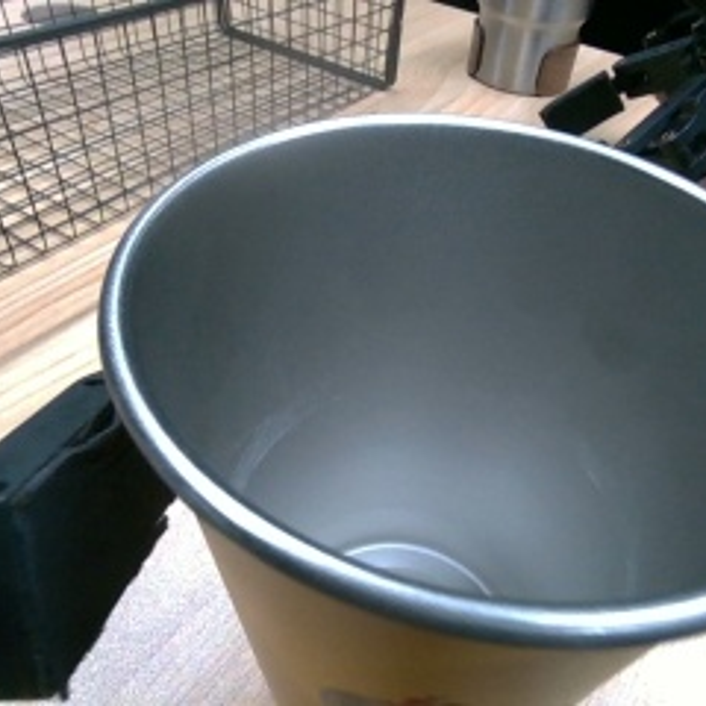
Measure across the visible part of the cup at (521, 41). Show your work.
Physical size ≈ 6.5 cm
Edges: (473, 32), (574, 51)
Apparent size = √((574 - 473)² + (51 - 32)²) = 103 px
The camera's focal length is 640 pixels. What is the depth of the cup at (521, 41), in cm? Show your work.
Depth = focal length · physical size / apparent size = 640 · 6.5 / 103 = 40.4 cm
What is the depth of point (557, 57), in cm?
39.9
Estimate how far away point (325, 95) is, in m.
0.381
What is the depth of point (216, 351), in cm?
9.0
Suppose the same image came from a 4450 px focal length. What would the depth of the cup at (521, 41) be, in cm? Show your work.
Depth = focal length · physical size / apparent size = 4450 · 6.5 / 103 = 280.8 cm
